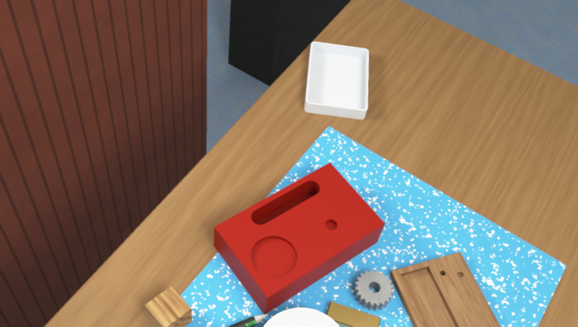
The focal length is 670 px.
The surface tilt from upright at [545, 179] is 90°.
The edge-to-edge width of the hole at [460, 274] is 0.6cm.
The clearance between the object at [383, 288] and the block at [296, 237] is 2.2cm.
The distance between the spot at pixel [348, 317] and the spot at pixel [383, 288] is 4.6cm.
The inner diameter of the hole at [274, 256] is 4.5cm.
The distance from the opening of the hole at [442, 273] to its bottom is 0.8cm.
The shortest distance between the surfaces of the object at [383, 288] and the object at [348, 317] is 0.6cm.
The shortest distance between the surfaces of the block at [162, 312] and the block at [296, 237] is 6.1cm.
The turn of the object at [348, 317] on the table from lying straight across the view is 17°.
